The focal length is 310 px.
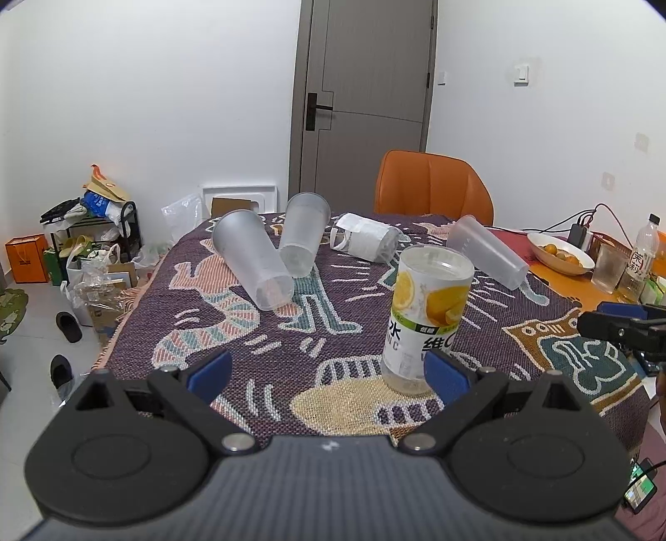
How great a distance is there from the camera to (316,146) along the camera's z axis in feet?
5.706

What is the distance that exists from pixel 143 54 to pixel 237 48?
0.591 m

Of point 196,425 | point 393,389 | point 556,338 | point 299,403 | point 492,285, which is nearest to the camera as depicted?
point 196,425

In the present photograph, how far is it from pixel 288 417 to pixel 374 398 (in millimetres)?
82

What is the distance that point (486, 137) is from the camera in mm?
1278

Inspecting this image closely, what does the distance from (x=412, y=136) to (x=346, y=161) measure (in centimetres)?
47.9

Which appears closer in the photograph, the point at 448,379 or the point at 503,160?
the point at 448,379

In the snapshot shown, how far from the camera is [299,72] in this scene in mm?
1498

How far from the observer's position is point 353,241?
19.91 inches

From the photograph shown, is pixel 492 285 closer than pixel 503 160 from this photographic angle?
Yes

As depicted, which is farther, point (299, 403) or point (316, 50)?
point (316, 50)

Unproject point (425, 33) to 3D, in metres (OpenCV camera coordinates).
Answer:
(0.619, -1.584, 1.470)

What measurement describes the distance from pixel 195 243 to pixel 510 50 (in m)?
1.521

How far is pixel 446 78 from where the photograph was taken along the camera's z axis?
4.918 feet

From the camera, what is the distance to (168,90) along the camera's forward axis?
138.1 centimetres

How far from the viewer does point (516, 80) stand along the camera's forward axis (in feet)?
3.213

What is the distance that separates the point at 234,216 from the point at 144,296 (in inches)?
6.84

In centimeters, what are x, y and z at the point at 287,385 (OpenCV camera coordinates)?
(-4.0, 10.1, 27.7)

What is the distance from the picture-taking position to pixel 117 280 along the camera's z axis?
1112 mm

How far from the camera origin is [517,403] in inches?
3.16

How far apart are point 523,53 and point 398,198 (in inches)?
37.88

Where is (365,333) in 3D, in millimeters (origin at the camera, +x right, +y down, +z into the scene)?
(41, 65, 354)

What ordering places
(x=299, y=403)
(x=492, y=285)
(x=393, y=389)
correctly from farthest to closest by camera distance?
(x=492, y=285), (x=393, y=389), (x=299, y=403)
